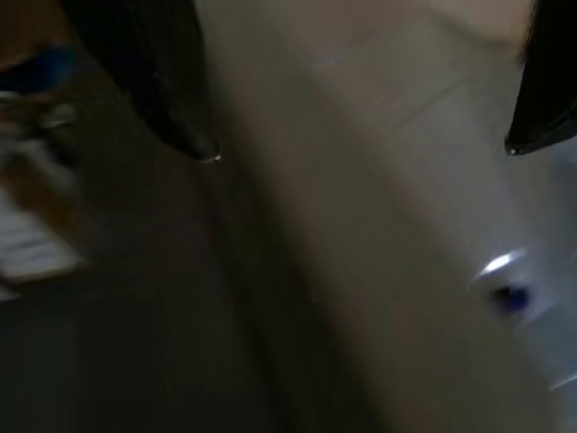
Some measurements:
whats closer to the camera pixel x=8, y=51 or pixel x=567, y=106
pixel x=567, y=106

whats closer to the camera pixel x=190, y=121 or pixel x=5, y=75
pixel x=190, y=121

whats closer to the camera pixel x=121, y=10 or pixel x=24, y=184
pixel x=121, y=10

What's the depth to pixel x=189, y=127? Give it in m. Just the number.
0.091

